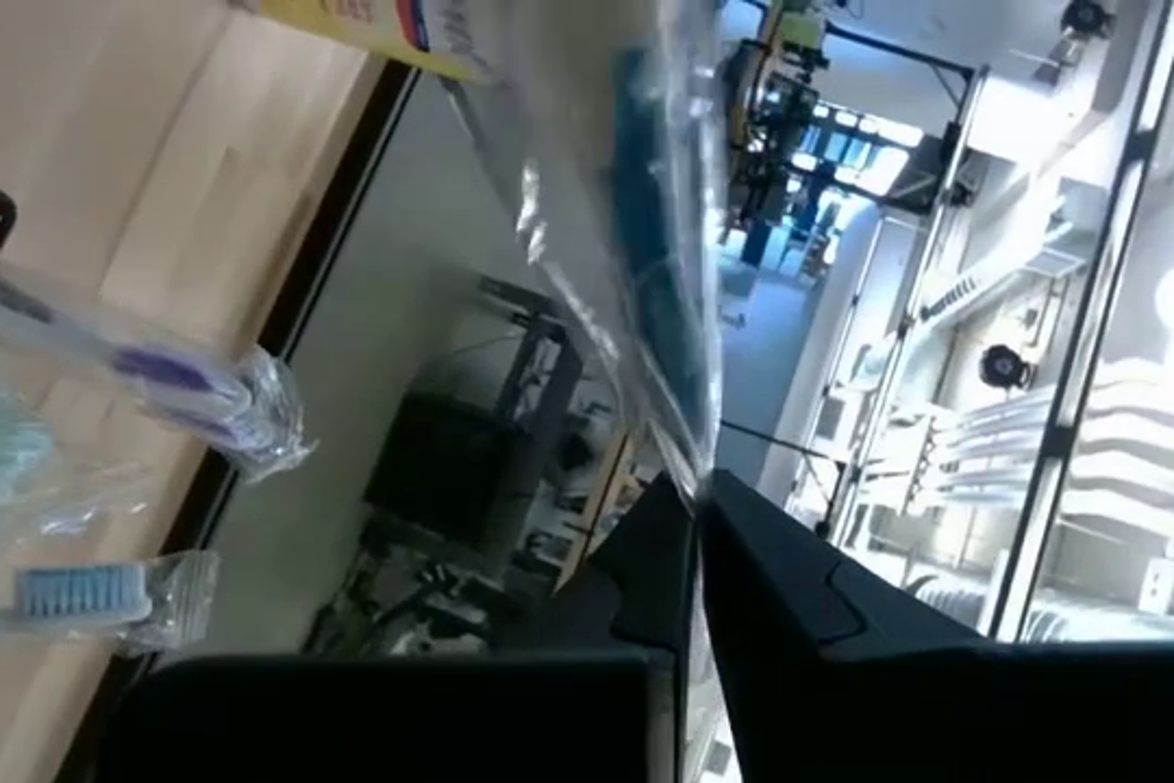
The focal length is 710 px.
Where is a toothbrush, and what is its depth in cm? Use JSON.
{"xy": [90, 599], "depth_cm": 19.1}
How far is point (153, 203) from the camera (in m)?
0.358
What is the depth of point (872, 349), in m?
4.402
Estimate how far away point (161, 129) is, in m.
0.346
